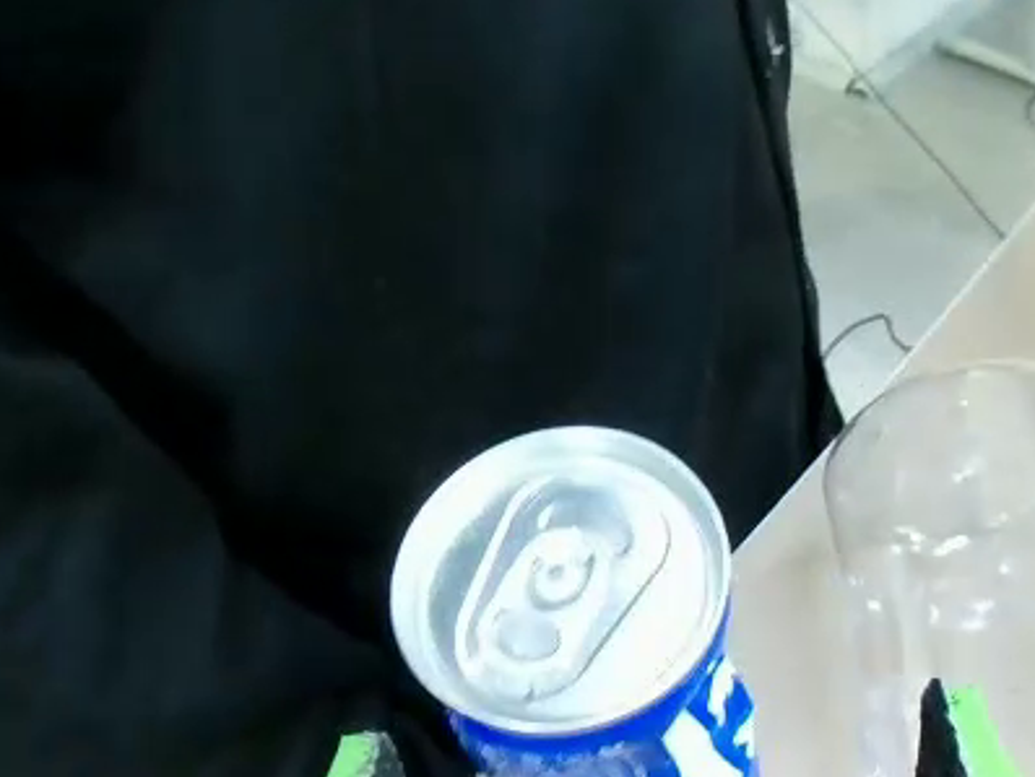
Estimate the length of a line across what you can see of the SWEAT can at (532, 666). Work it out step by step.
Real size ~ 4.4 cm
Edge pixels: (423, 683), (723, 637)
Size in pixels = sqrt((723 - 423)**2 + (683 - 637)**2) = 304 px
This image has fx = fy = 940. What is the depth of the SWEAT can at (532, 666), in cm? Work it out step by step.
Depth = focal length * real size / size in pixels = 940 * 4.4 / 304 = 13.6 cm
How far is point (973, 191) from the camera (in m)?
1.55
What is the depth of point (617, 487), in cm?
14.8
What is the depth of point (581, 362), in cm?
23.4
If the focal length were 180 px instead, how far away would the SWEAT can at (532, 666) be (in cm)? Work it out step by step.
Depth = focal length * real size / size in pixels = 180 * 4.4 / 304 = 2.6 cm
